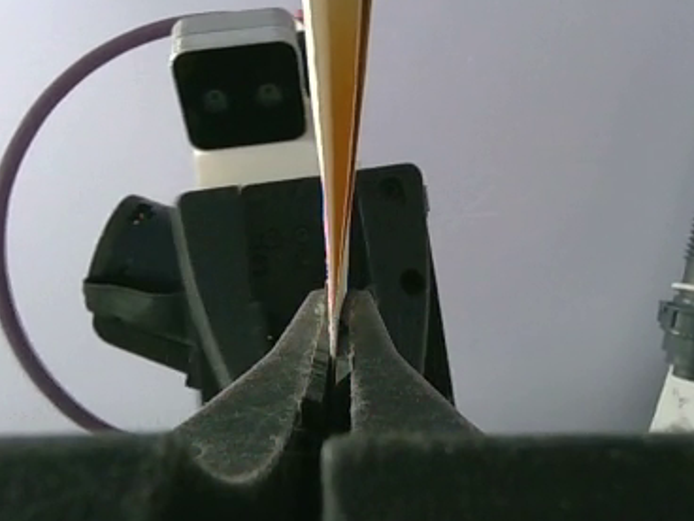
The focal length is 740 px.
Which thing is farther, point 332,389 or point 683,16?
point 683,16

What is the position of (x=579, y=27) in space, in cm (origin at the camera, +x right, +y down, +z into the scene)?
(22.4, -22.4, 68.7)

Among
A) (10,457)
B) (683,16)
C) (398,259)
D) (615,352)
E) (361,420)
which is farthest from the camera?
(615,352)

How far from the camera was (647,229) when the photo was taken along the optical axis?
0.713 metres

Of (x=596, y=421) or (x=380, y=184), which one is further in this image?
(x=596, y=421)

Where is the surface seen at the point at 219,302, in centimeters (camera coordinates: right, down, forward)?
(-3.7, 1.2, 21.6)

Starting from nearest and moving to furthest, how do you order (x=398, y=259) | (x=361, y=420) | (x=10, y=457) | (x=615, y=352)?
(x=10, y=457)
(x=361, y=420)
(x=398, y=259)
(x=615, y=352)

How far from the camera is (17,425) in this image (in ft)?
2.664

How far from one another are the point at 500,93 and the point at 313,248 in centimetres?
51.8

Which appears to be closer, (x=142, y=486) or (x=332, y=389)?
(x=142, y=486)

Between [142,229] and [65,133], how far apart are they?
0.483 metres

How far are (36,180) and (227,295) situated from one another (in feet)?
2.022

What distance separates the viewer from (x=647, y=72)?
687 mm

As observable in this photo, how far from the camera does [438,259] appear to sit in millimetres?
738

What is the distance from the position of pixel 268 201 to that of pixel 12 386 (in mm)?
669

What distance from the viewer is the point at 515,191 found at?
2.365 feet

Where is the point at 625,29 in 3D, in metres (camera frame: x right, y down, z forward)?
(0.266, -0.221, 0.683)

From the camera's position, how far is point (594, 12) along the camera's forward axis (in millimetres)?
683

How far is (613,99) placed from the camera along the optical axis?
695 mm

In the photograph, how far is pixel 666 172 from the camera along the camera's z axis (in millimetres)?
701

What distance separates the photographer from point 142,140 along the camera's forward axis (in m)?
0.737

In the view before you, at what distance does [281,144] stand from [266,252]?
0.047 m

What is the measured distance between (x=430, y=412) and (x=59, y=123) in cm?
74.0
